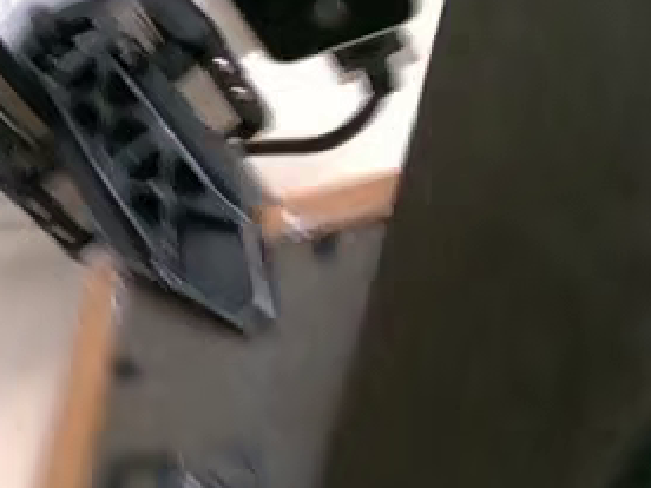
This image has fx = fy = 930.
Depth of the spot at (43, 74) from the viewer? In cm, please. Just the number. 20.1
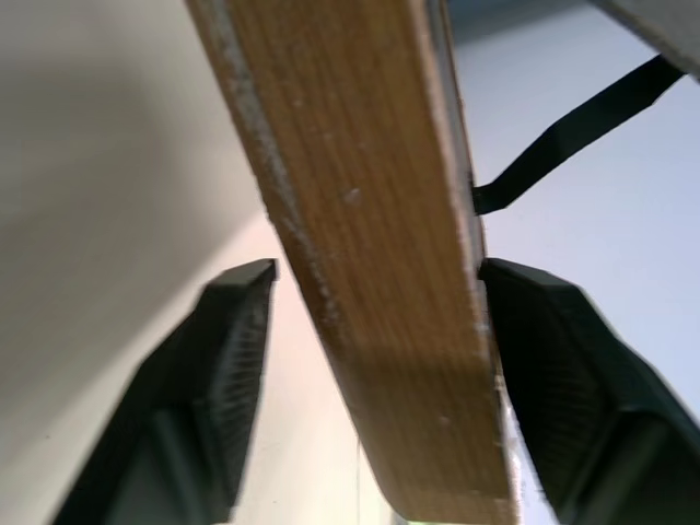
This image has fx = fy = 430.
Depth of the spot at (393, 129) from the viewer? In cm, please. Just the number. 6.9
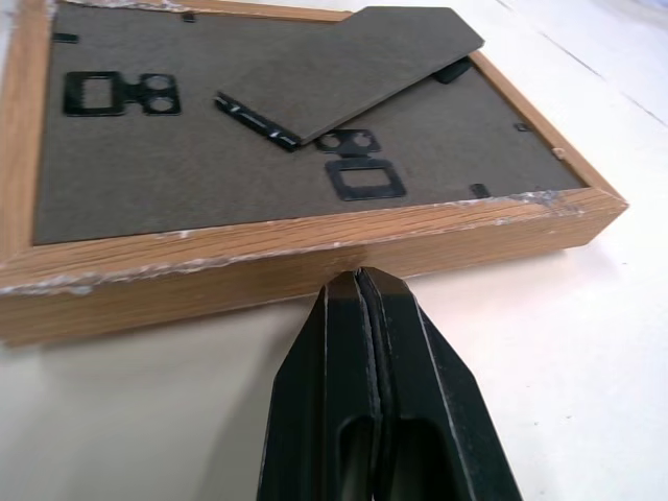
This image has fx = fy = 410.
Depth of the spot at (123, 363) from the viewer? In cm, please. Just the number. 9.3
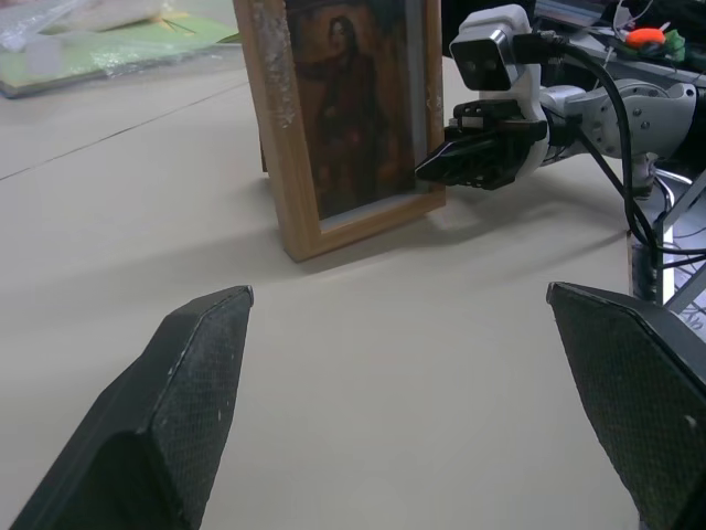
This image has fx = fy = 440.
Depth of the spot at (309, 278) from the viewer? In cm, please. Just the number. 26.2
